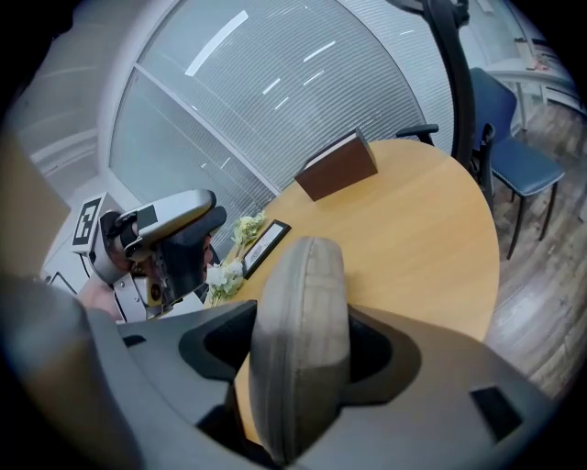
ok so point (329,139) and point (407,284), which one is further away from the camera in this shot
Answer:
point (329,139)
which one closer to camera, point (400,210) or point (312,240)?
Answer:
point (312,240)
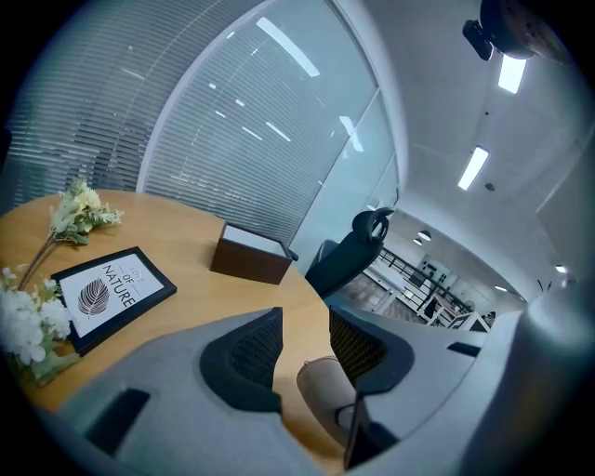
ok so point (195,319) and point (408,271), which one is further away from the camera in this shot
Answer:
point (408,271)
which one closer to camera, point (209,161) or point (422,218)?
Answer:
point (209,161)
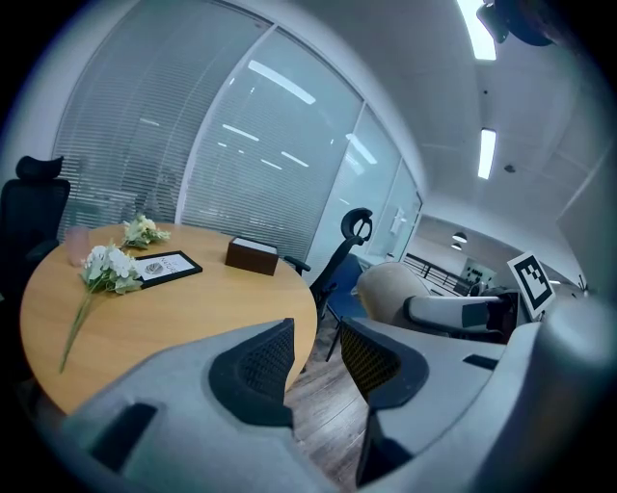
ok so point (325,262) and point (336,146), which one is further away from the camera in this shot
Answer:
point (325,262)
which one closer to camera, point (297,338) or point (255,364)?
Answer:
point (255,364)
